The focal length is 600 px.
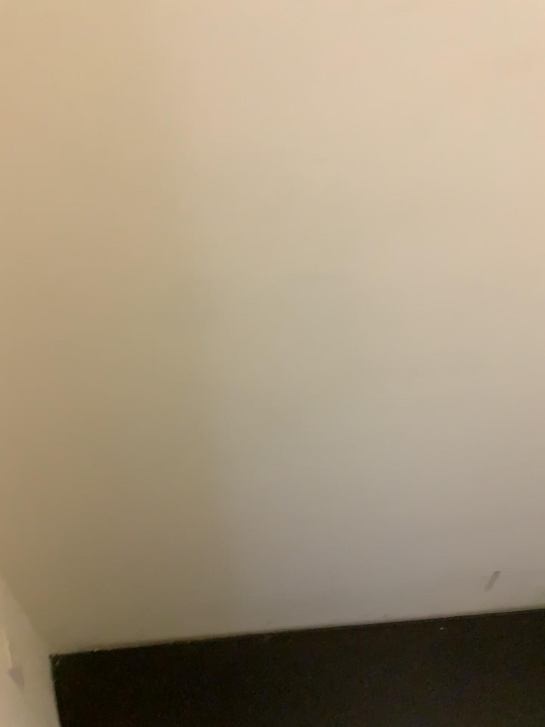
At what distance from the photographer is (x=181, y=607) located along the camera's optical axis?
1.42 metres

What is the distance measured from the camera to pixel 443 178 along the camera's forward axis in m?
0.79

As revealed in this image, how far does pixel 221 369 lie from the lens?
0.97 meters

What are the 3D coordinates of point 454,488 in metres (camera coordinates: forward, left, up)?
(1.21, -0.37, -0.27)

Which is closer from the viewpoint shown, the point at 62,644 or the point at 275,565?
the point at 275,565

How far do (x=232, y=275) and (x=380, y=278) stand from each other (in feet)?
0.71

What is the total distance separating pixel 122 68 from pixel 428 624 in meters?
1.40

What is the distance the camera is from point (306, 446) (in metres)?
1.10

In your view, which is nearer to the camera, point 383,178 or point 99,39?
point 99,39

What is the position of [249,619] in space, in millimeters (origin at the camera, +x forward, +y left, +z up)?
(1466, 52, -641)

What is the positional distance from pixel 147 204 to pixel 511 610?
53.0 inches

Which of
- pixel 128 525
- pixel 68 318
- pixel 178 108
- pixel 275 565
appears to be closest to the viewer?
pixel 178 108

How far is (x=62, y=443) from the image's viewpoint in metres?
1.05

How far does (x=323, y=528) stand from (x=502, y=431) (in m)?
0.41

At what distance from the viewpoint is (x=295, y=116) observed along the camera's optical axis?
28.7 inches

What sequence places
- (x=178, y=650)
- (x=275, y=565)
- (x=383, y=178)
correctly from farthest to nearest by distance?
1. (x=178, y=650)
2. (x=275, y=565)
3. (x=383, y=178)

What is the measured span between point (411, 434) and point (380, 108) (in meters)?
0.59

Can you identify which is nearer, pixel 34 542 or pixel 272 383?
pixel 272 383

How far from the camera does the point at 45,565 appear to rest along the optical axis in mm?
1264

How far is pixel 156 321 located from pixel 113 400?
0.59 ft

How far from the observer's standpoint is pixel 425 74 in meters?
0.71

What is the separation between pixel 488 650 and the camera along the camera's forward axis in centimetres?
144

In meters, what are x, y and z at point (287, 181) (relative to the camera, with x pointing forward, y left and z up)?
(0.78, -0.02, 0.23)
